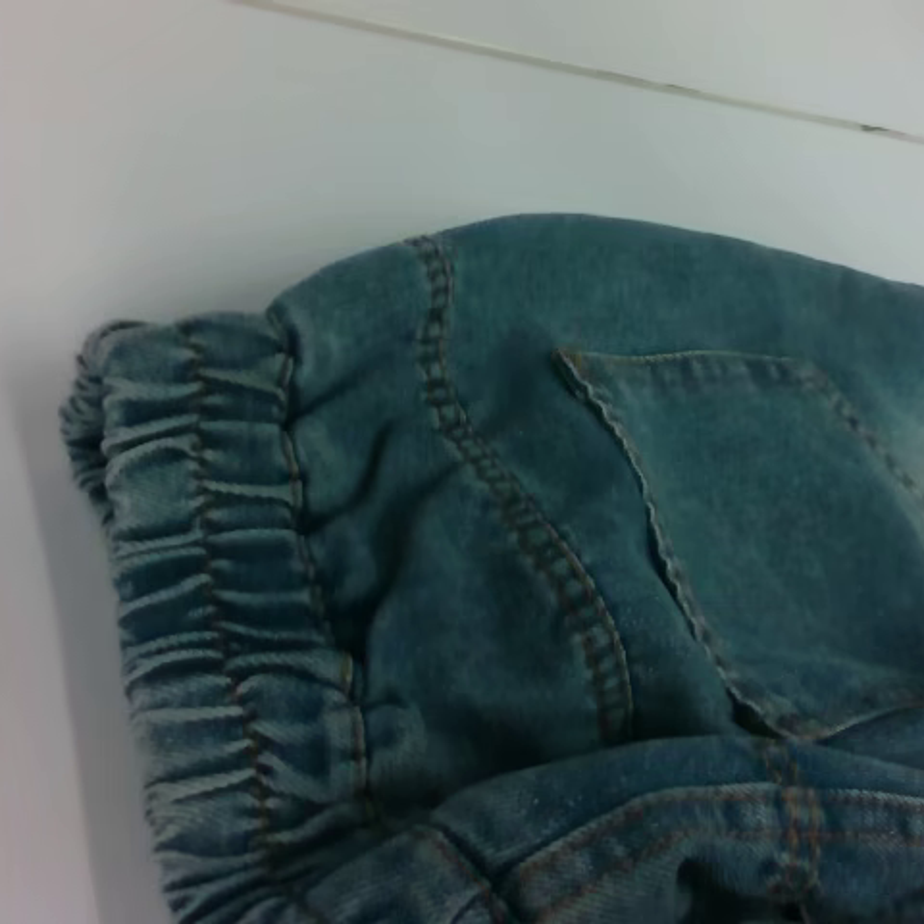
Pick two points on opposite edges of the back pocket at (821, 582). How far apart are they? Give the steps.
Physical span ≈ 11.0 cm
Edges: (711, 353), (883, 710)
Span in pixels = sqrt((883 - 711)^2 + (710 - 353)^2) = 396 px
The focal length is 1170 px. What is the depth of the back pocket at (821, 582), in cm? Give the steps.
Distance from the camera = focal length * physical span / span in pixels = 1170 * 11.0 / 396 = 32.5 cm
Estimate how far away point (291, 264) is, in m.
0.29
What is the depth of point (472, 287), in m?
0.29
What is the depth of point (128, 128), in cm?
28.9
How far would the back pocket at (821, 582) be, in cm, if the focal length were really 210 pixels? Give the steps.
Distance from the camera = focal length * physical span / span in pixels = 210 * 11.0 / 396 = 5.8 cm
